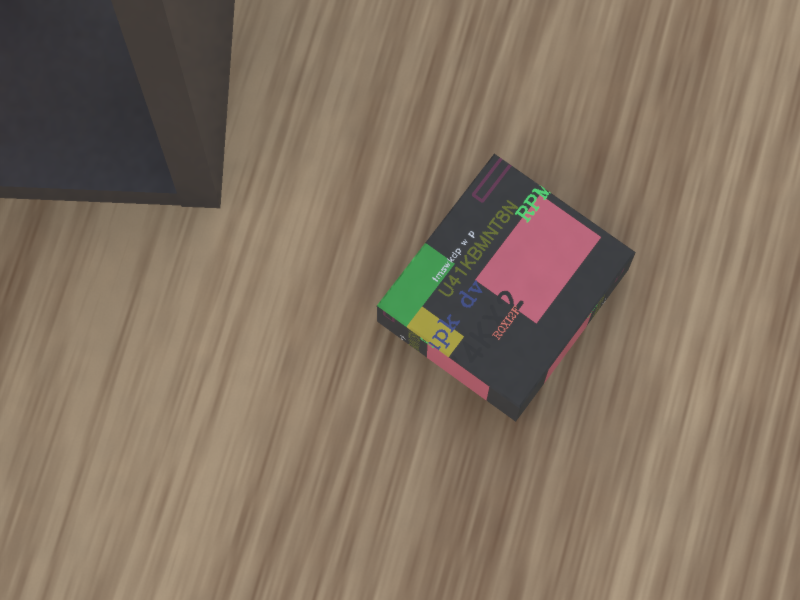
What distance is the box at pixel (504, 286) from the camera at? 80.7 cm
Distance of the point at (96, 89) from the lens? 84.1 cm
Can you tell me whether the point at (590, 380) or the point at (158, 58) is closer to the camera? The point at (158, 58)
Between the box at pixel (504, 286) and the point at (96, 89), what's the distance? 19.3 cm
